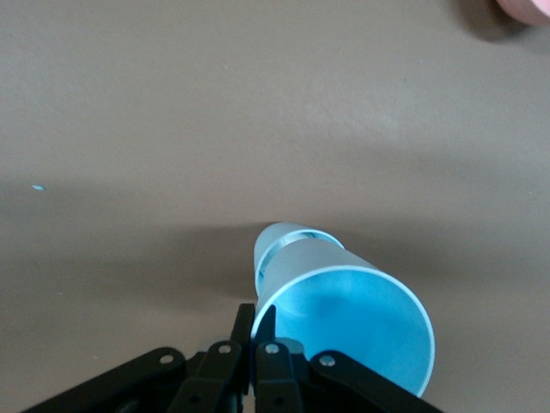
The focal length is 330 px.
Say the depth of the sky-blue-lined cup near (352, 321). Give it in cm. 20 centimetres
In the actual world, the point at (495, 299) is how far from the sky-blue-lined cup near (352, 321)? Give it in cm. 30 centimetres
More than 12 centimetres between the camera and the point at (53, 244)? yes
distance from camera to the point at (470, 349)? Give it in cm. 40 centimetres
